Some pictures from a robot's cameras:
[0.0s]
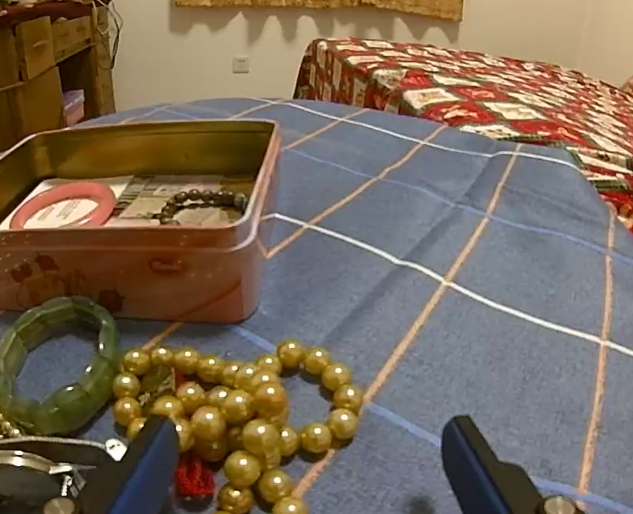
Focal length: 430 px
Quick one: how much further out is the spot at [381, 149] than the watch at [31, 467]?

Relative to the camera, the spot at [381, 149] is deeper than the watch at [31, 467] by 28 cm.

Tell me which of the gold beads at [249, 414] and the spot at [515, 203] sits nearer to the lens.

Of the gold beads at [249, 414] and the spot at [515, 203], the one in front from the camera's view is the gold beads at [249, 414].

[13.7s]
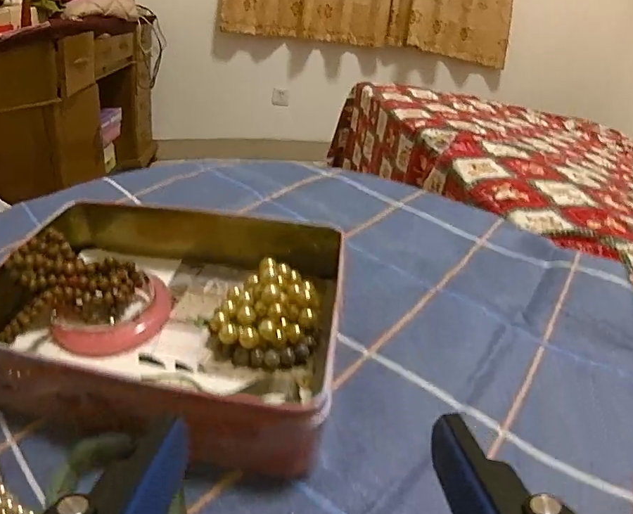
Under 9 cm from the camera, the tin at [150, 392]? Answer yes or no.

No

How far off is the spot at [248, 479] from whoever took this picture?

The estimated depth of the spot at [248, 479] from the camera is 17 cm.

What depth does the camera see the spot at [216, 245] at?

The spot at [216, 245] has a depth from the camera of 29 cm.

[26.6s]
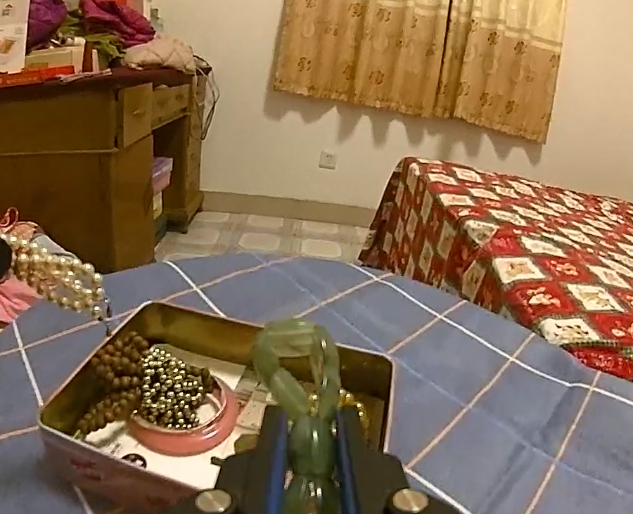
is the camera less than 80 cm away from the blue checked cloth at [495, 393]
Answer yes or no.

Yes

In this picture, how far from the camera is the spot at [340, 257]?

Seen from the camera, the spot at [340, 257] lies at a depth of 202 cm.

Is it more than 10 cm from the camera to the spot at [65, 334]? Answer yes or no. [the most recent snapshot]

Yes

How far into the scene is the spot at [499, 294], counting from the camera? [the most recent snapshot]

The image puts the spot at [499, 294] at a depth of 62 cm.

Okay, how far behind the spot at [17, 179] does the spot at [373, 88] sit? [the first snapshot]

Seen from the camera, the spot at [373, 88] lies further off than the spot at [17, 179] by about 53 cm.

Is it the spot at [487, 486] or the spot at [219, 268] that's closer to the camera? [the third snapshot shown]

Out of the spot at [487, 486] and the spot at [219, 268], closest to the camera is the spot at [487, 486].

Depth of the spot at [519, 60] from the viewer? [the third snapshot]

Relative to the camera, the spot at [519, 60] sits at a depth of 194 cm.

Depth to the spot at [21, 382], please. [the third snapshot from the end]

The spot at [21, 382] appears at a camera distance of 15 cm.

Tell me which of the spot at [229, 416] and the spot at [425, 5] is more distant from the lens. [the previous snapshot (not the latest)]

Between the spot at [425, 5] and the spot at [229, 416], the one that lies farther from the camera is the spot at [425, 5].

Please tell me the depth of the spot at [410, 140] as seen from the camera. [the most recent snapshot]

The spot at [410, 140] appears at a camera distance of 223 cm.

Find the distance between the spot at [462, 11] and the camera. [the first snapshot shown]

The range from the camera to the spot at [462, 11] is 208 cm.

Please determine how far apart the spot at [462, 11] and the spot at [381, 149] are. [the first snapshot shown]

distance from the spot at [462, 11] to the spot at [381, 149] is roughly 230 cm

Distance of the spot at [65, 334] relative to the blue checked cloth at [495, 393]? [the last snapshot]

distance from the blue checked cloth at [495, 393] to the spot at [65, 334] is roughly 38 cm

